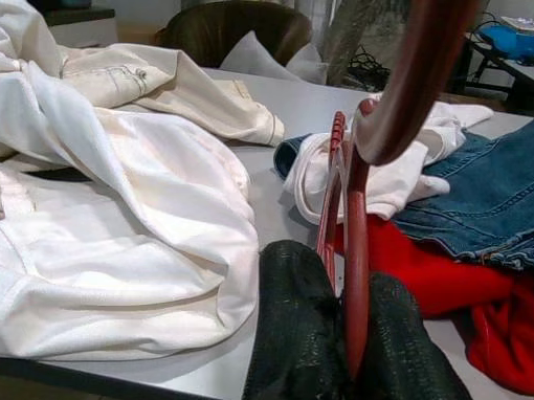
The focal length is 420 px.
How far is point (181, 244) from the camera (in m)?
0.258
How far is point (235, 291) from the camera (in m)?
0.252
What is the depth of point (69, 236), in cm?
27.3
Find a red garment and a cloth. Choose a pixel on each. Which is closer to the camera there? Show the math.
Red garment: pixel (521, 348), depth: about 23.4 cm
Cloth: pixel (396, 183), depth: about 29.5 cm
Compare the depths: 23.4 < 29.5
Closer: red garment
